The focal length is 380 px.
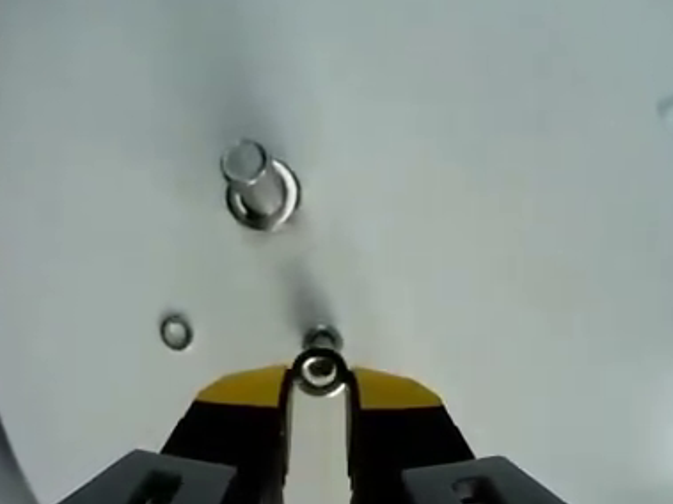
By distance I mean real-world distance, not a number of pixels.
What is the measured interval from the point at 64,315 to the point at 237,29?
0.209 m

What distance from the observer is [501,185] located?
7.82 inches

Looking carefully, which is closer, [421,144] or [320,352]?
[320,352]

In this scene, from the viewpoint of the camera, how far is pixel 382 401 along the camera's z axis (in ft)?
0.296

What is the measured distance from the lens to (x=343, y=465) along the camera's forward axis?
17.9 cm

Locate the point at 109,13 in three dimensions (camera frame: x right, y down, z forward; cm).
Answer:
(-16.9, -17.5, 20.2)

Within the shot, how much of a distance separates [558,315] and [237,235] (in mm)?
187

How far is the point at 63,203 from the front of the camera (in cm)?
18.7

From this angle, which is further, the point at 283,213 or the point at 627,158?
the point at 627,158

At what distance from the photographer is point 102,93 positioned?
19.5 cm

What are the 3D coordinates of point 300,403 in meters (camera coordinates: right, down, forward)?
(-0.017, 0.078, 0.182)

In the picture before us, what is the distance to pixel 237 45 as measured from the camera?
201mm

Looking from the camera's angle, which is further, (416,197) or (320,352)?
(416,197)

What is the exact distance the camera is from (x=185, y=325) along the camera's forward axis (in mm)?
183

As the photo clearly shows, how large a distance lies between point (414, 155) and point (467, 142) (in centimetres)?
3.4

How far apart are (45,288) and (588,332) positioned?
33.3 cm

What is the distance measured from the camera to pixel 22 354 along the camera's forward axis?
0.575 feet
